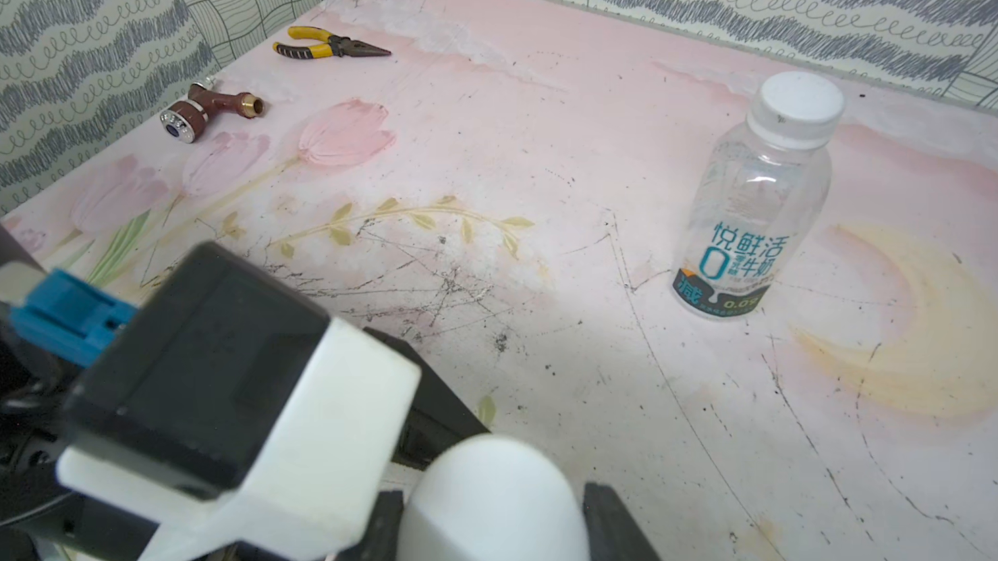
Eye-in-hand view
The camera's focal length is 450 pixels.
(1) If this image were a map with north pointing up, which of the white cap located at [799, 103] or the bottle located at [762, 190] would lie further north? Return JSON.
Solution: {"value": "the white cap"}
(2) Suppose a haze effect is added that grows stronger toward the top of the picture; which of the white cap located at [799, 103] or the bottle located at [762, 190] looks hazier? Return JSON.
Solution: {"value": "the white cap"}
